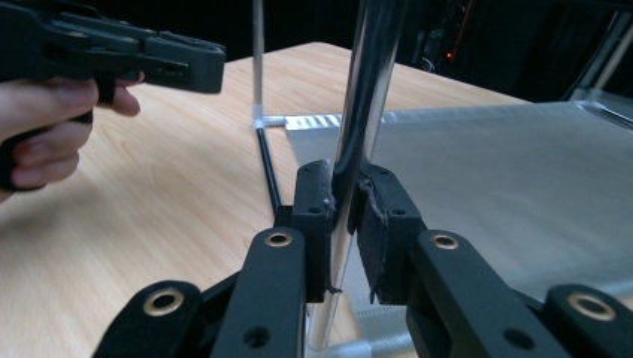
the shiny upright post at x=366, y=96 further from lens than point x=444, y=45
Nope.

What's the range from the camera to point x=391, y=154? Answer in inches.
13.0 inches.

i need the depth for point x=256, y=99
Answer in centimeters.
35.7 centimeters.

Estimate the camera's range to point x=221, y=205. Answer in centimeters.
25.4 centimeters.

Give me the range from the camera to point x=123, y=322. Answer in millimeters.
51 millimeters.

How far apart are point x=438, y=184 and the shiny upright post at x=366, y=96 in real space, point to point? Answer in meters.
0.239 meters.

